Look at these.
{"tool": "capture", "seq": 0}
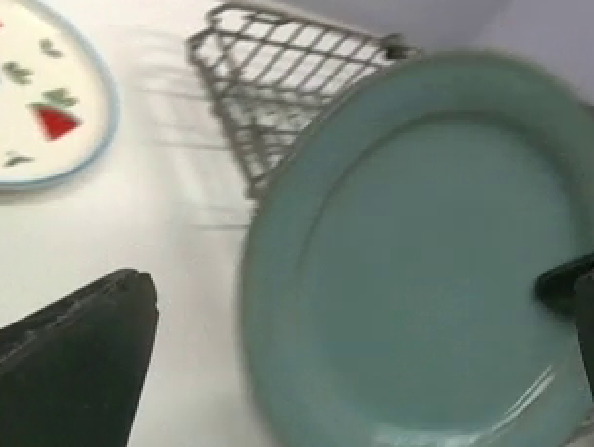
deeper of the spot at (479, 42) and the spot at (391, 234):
The spot at (479, 42).
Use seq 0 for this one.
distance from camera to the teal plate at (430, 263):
35.2 centimeters.
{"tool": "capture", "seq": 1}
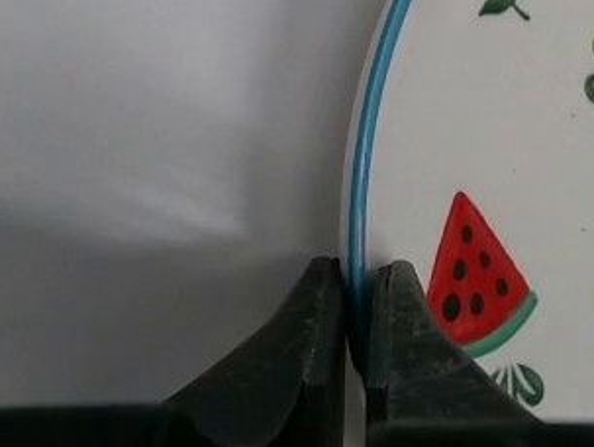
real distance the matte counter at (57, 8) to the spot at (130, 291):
4.8 centimeters.
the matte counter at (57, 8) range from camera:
12.8 centimeters.
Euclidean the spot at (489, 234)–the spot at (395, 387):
7.5 centimeters.
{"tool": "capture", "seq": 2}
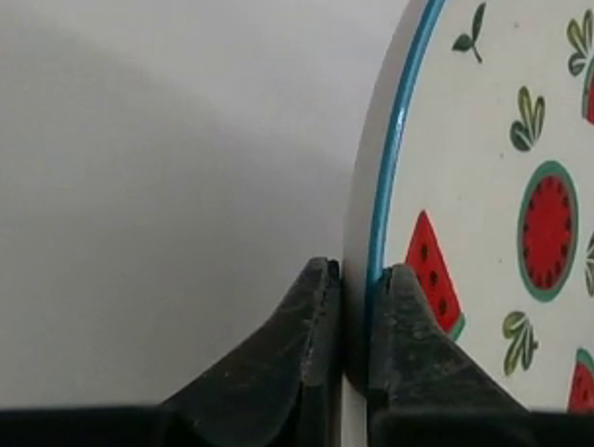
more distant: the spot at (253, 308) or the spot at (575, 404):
The spot at (253, 308).
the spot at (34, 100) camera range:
27.7 centimeters.
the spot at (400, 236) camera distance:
16.0 centimeters.
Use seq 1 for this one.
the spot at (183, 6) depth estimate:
13.6 centimeters.
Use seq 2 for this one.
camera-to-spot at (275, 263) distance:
33.8 centimeters.
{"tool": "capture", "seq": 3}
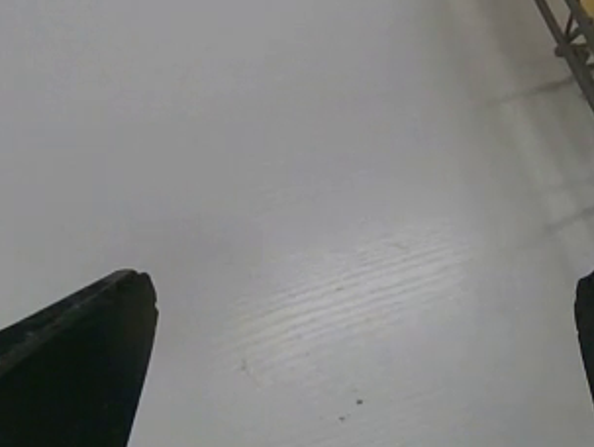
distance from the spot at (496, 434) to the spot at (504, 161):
15.7 centimeters.
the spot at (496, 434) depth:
38.9 centimeters.
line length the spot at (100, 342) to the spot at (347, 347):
26.3 centimeters.
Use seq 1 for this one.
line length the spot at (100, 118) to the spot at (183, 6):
2.4 centimeters.
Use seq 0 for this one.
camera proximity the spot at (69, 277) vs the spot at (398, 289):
The spot at (398, 289).
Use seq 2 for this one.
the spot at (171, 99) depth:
31.7 centimeters.
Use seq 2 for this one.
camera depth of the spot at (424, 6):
14.9 centimeters.
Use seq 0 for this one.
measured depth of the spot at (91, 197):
58.2 centimeters.
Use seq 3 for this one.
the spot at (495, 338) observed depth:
40.6 centimeters.
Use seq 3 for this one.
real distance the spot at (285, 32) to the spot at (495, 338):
20.5 centimeters.
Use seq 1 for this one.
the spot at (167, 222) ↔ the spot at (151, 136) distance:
1.5 centimeters.
